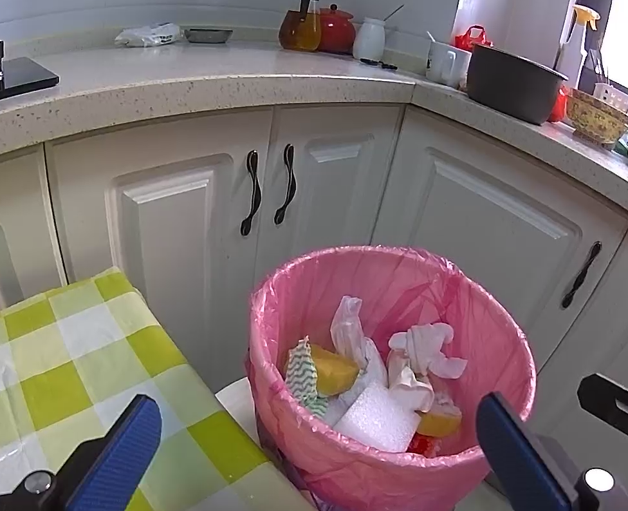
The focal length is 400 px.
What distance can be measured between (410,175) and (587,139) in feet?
1.369

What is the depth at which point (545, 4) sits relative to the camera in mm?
843

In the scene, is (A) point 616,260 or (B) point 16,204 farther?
(A) point 616,260

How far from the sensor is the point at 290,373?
321mm

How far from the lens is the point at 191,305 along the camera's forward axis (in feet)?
1.904

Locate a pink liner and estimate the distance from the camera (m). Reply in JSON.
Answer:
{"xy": [405, 484], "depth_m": 0.214}

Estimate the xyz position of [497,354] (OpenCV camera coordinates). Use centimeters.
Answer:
(17.2, 9.0, 33.5)

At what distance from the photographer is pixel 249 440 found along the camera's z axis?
0.277 m

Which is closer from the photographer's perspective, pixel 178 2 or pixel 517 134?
pixel 517 134

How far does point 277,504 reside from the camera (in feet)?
0.772

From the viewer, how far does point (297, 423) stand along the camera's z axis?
0.727 ft

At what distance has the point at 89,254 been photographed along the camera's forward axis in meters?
0.412

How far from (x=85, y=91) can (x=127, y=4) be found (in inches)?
25.96

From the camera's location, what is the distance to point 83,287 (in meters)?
0.379

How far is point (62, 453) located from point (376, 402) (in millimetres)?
266

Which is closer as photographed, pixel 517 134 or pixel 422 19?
pixel 517 134

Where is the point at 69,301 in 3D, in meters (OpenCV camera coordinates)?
(-0.257, 0.043, 0.359)

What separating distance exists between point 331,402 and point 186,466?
0.555 ft
